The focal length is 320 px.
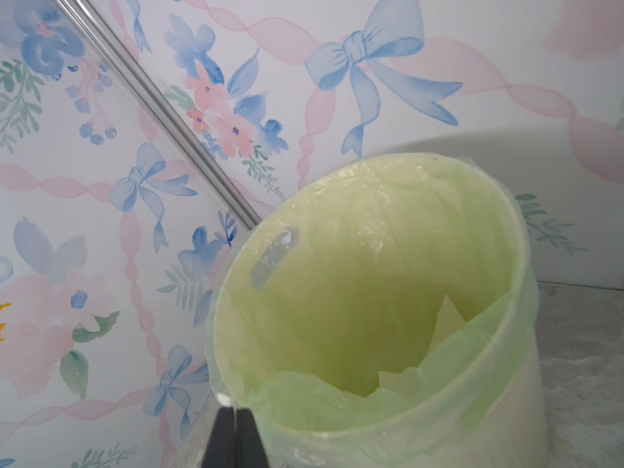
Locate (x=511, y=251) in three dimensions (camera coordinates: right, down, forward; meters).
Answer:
(0.119, 0.011, 0.229)

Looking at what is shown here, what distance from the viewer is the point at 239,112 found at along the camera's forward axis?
0.550 m

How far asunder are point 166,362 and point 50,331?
0.239 meters

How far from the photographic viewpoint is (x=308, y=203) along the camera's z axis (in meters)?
0.395

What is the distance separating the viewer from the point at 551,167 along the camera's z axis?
41.4cm

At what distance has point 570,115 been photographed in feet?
1.221

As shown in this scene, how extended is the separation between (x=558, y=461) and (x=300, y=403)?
1.088 ft

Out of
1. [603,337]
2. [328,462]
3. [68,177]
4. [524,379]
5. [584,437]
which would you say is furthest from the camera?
[68,177]

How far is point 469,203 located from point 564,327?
0.275 m

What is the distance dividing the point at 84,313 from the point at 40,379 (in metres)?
0.119

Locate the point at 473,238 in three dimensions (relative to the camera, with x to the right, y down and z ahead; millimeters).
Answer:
(144, 5, 337)

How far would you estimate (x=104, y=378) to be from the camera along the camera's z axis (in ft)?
1.760

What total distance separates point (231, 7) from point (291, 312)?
383 mm

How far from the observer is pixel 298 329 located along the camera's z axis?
41.4 centimetres

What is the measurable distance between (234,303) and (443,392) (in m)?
0.215

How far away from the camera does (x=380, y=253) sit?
0.419 m

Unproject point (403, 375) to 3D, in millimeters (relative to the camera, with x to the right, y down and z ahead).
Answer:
(51, 78, 202)

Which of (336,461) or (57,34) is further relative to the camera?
(57,34)

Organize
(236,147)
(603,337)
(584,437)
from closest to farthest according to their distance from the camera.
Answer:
1. (584,437)
2. (603,337)
3. (236,147)

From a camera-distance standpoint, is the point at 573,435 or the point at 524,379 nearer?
the point at 524,379

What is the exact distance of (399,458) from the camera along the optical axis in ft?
0.717

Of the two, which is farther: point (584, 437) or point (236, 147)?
point (236, 147)

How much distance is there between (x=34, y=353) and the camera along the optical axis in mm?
447
